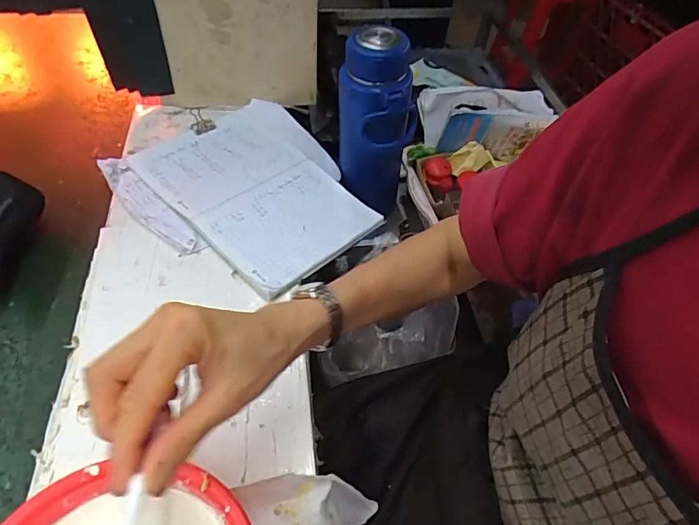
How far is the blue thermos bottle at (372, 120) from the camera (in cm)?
65.0
